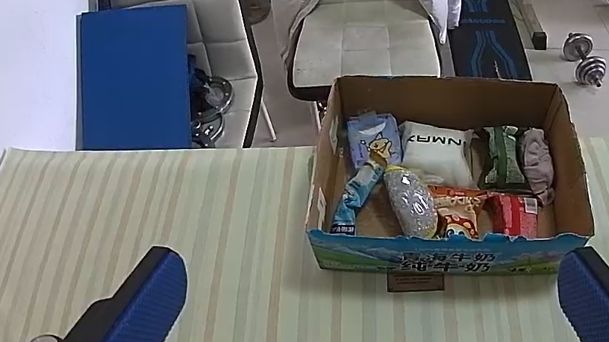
farther from lens, the blue cartoon pack at pixel <369, 135> or the open cardboard box at pixel <572, 165>: the blue cartoon pack
the white pillow pack at pixel <438, 148> width across: 3.4 inches
depth reading for the red snack pack at pixel <516, 214>: 22.3 inches
straight-line distance the striped tablecloth at pixel <218, 266> to the open cardboard box at pixel <572, 165>: 19.4 inches
nearer the camera, the green pack at pixel <503, 158> or the weight bench at pixel <498, 27>: the green pack
measured depth of the striped tablecloth at pixel <218, 266>: 22.9 inches
